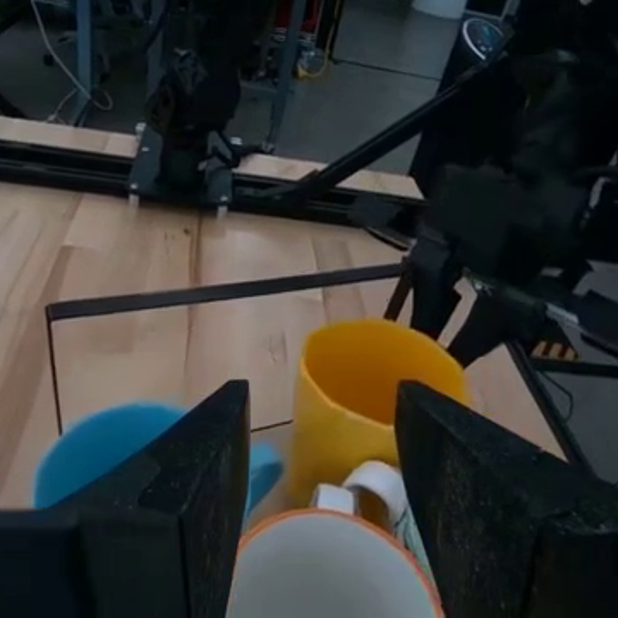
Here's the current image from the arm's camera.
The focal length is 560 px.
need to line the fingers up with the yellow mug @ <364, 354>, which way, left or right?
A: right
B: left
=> A
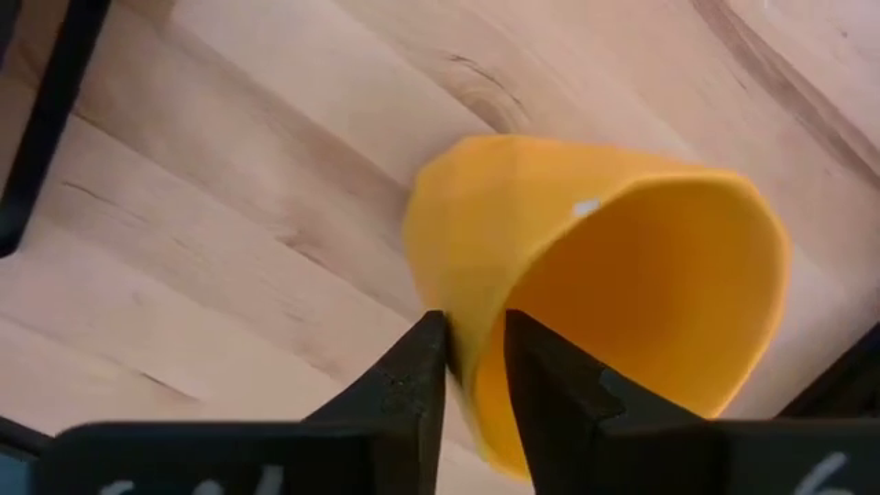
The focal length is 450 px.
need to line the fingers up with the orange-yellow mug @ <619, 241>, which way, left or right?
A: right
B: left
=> A
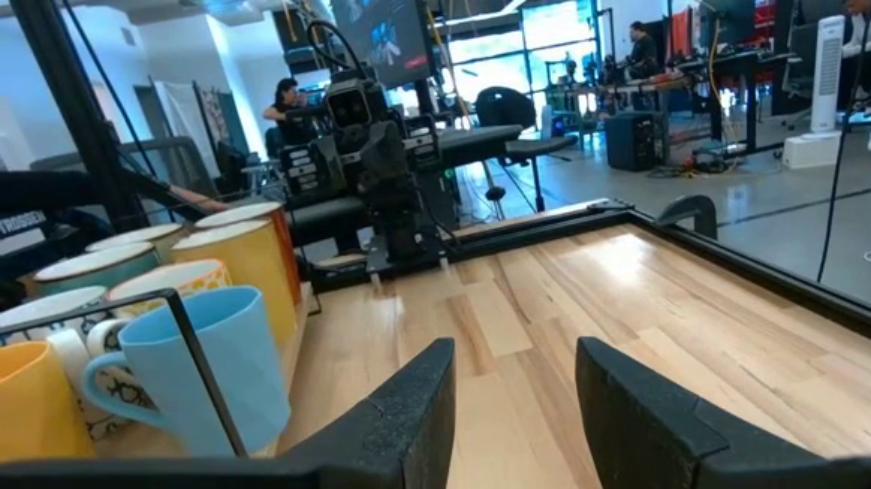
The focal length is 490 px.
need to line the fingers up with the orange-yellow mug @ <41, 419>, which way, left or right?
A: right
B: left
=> B
